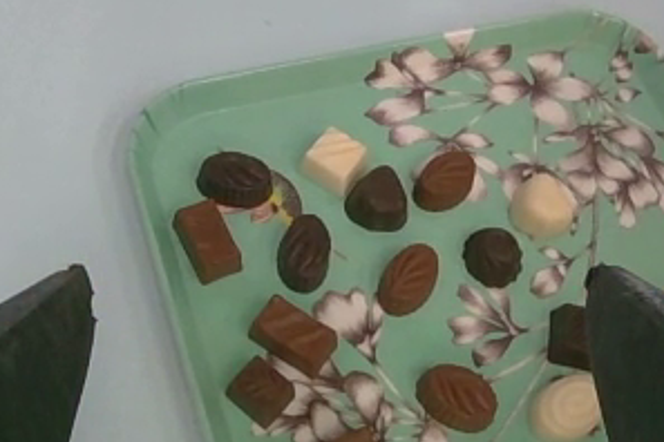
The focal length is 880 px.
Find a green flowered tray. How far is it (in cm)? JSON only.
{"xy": [571, 94], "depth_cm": 49.2}
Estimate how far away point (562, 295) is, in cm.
42.2
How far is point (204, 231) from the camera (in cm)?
39.6
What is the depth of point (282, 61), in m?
0.475
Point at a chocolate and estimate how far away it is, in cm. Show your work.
Location: (282, 329)
Edge pixels: (260, 314), (328, 358)
Size in the image = sqrt((328 - 260)^2 + (358 - 314)^2) = 81 px
Physical size ≈ 3.5 cm
Distance = focal length * physical size / size in the image = 880 * 3.5 / 81 = 38.0 cm
